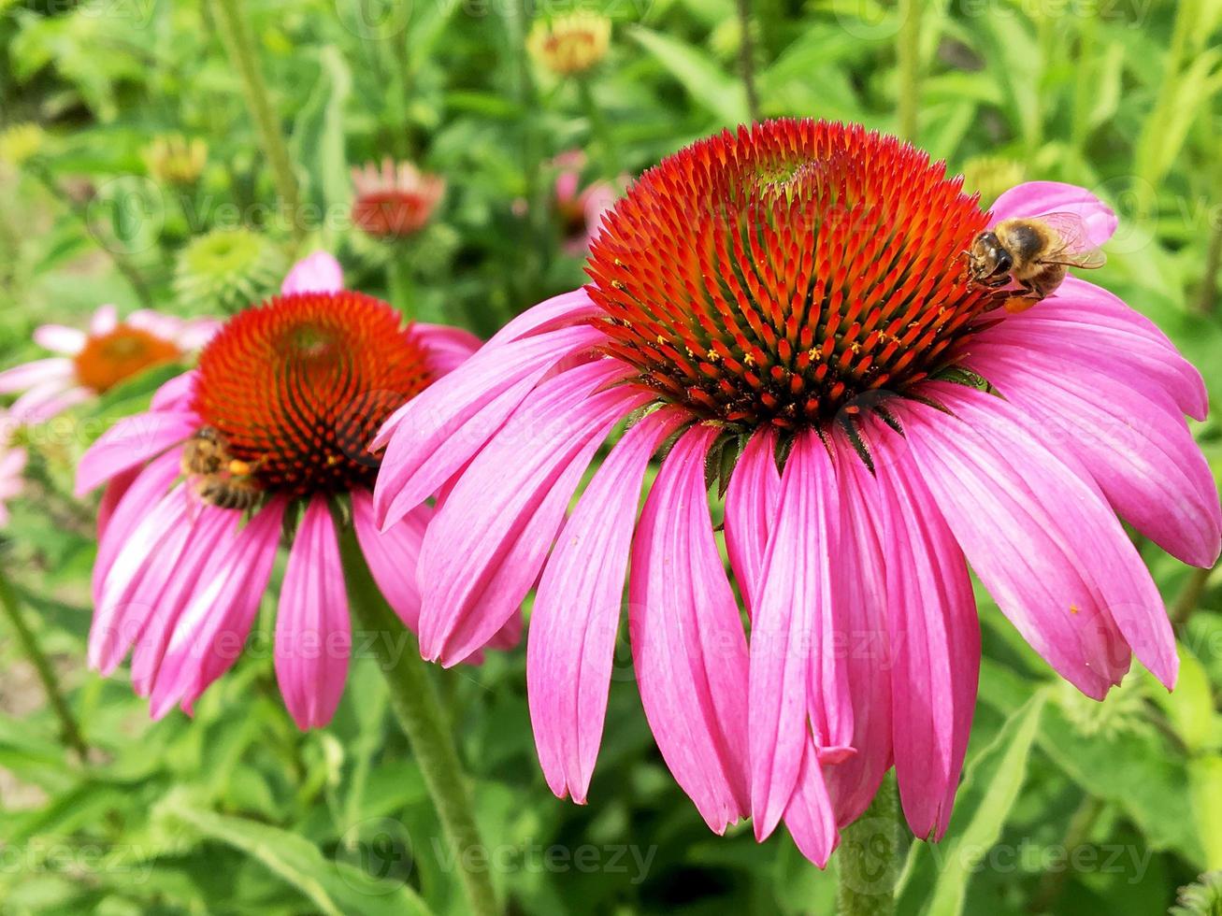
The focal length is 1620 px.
1. does the orange spiny disc florets near (786, 274) exceed 0.4 m in distance from the camera
(yes/no)
no
2. Is the honey bee near (1031, 255) in front of the blurred pink flower near (271, 469), as seen from the camera? (yes/no)
yes
3. For this image, is the drooping petal near (926, 639) less than 0.06 m away from the camera? (yes/no)
no
4. Range to point (672, 597), in meters?
0.146 m
5. I want the one farther from the camera, point (1008, 482) or point (640, 357).
point (640, 357)
6. How far back from the lens is point (886, 496), in meters?
0.147 m
